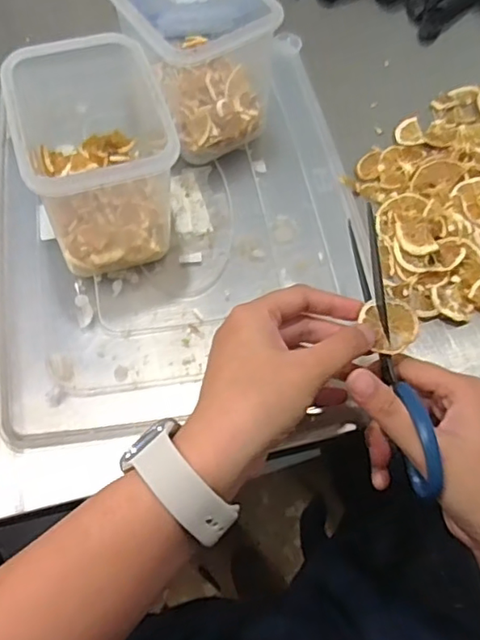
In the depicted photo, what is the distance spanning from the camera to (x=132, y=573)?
0.904 feet

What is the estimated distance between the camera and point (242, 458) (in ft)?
0.957

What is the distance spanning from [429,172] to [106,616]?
0.393 metres

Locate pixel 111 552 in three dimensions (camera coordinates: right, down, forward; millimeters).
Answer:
(-60, 108, 272)

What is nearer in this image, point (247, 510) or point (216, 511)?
point (216, 511)

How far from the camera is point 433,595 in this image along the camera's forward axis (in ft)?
1.516

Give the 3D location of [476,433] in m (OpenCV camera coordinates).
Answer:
(0.129, 0.062, 0.331)

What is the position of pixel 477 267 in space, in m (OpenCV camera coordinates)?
(0.176, -0.040, 0.441)

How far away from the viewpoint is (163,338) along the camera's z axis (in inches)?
16.43

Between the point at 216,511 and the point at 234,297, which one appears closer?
the point at 216,511

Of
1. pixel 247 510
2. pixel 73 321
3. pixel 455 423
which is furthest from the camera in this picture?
pixel 247 510

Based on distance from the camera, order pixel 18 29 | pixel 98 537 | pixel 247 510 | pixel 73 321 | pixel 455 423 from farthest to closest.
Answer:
1. pixel 18 29
2. pixel 247 510
3. pixel 73 321
4. pixel 455 423
5. pixel 98 537

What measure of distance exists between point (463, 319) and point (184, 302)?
0.204 meters

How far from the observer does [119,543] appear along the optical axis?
0.274m

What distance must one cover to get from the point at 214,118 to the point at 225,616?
0.410 metres

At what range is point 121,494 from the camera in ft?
0.929

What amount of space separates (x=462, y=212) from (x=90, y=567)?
361mm

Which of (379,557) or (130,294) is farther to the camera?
(379,557)

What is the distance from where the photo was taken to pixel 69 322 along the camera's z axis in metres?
0.416

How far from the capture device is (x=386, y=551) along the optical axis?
19.59 inches

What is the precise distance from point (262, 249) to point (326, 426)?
0.464 feet

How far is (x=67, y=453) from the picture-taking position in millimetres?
396

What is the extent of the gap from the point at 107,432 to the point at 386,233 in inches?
10.28
